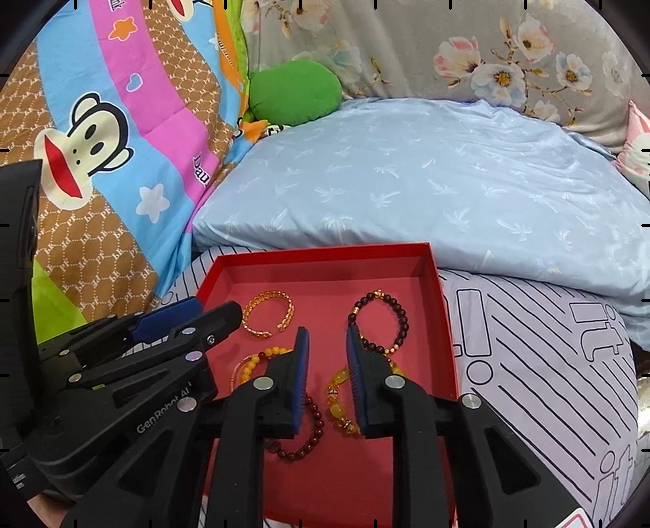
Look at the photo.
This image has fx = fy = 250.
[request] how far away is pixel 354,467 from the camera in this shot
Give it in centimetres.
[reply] 14.7
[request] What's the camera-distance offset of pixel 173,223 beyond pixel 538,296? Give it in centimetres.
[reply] 15.2
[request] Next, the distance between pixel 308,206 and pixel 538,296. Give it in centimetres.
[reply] 31.4
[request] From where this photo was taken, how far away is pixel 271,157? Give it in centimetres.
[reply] 51.4
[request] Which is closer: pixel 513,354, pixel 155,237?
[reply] pixel 513,354
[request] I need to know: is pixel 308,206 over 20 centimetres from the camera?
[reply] yes
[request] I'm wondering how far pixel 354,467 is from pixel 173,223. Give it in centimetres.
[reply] 41.5
